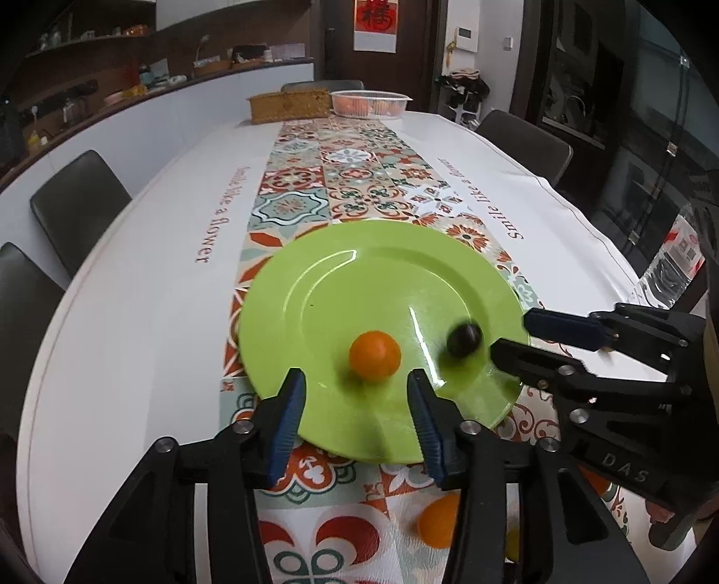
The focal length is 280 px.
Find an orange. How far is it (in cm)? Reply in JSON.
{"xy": [375, 356], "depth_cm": 15.6}
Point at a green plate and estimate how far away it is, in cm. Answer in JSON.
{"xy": [403, 280], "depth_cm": 23.4}
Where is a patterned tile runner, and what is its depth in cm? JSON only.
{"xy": [338, 519], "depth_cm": 12.0}
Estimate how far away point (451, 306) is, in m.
0.218
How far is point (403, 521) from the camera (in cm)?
12.0
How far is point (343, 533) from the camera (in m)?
0.115
